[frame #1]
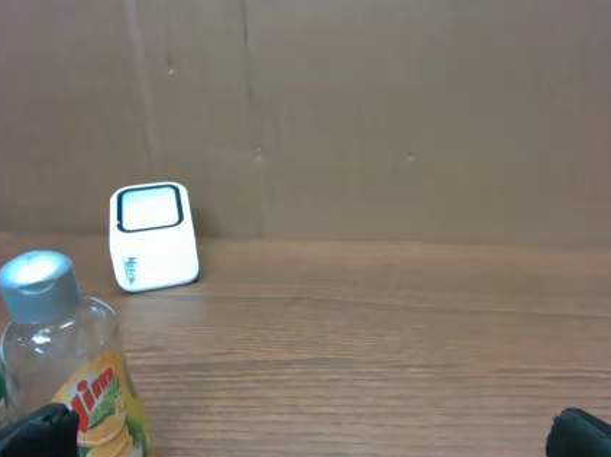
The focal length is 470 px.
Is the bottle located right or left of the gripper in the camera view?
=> left
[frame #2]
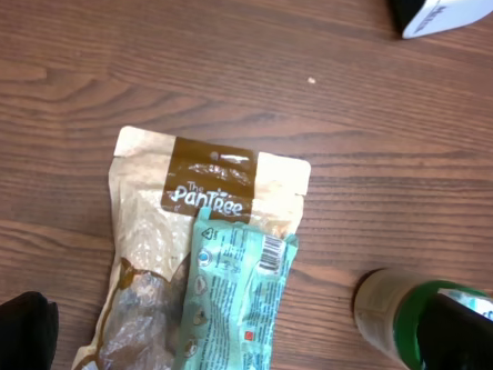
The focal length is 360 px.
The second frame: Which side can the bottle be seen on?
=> right
